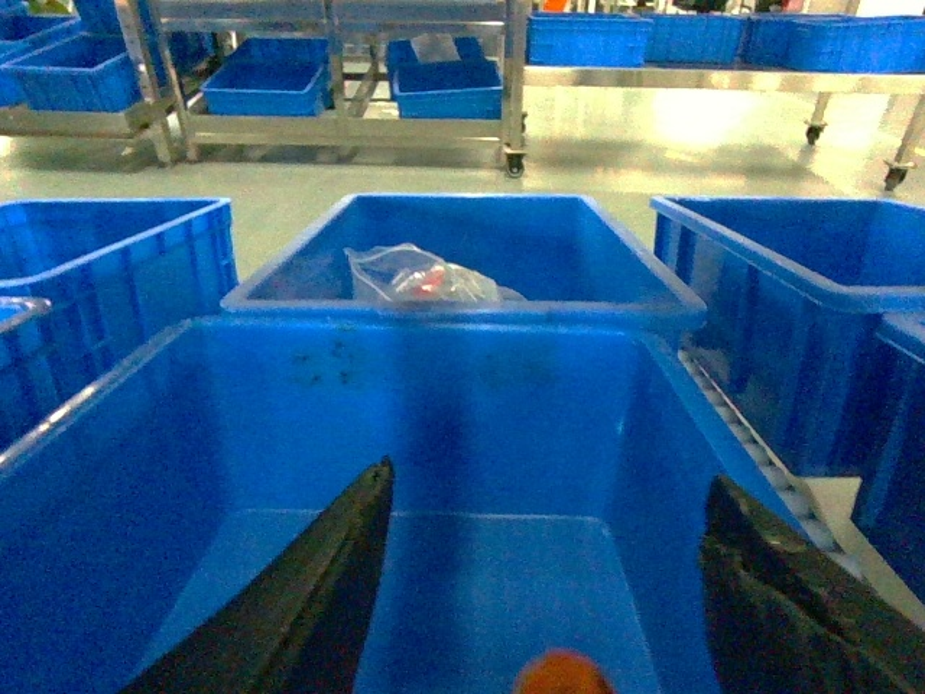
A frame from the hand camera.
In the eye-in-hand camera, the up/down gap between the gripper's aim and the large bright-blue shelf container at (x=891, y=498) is 22.6 centimetres down.
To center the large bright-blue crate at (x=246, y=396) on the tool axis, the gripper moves 17.2 centimetres left and 15.8 centimetres down.
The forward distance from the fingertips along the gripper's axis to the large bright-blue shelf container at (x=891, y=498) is 23.8 centimetres.
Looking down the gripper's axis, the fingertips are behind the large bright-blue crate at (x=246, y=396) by 26.0 centimetres.
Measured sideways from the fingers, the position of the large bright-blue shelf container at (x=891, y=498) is 28.8 centimetres right.
